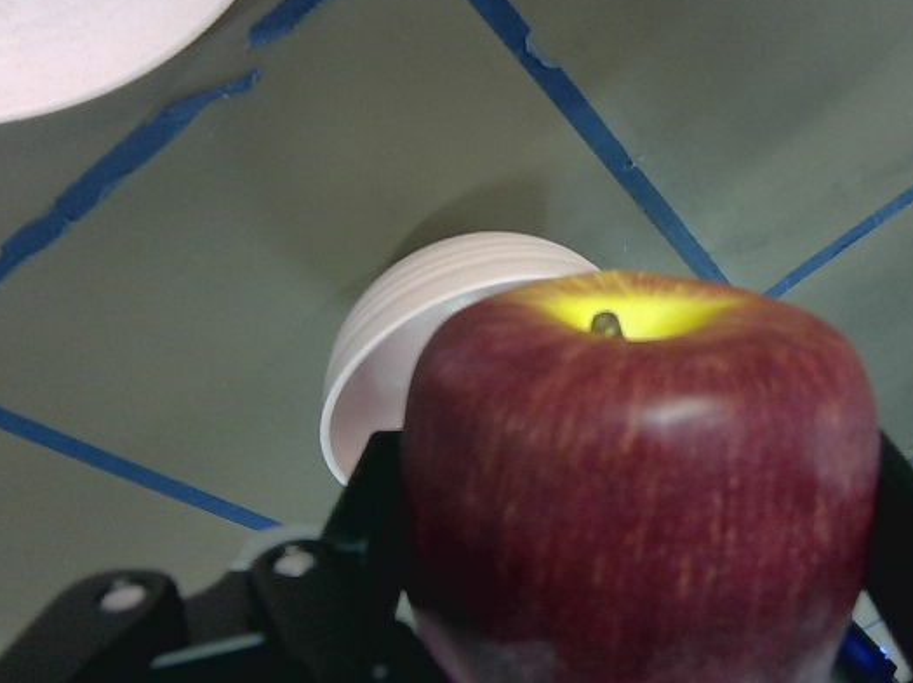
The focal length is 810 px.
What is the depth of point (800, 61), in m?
0.31
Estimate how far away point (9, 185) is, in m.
0.25
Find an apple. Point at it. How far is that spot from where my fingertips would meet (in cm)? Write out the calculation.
Where the fingertips would meet: pixel (622, 460), depth ≈ 15.9 cm
Apple: pixel (640, 464), depth ≈ 10.7 cm
Forward = object depth - fingertip depth = 10.7 - 15.9 = -5.2 cm
Right of the fingertips ≈ -0.1 cm
Down from the fingertips ≈ -1.2 cm
Total distance = √(forward² + right² + down²) = √((-5.2)² + (-0.1)² + (-1.2)²) = 5.3 cm
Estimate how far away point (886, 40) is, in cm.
31.7
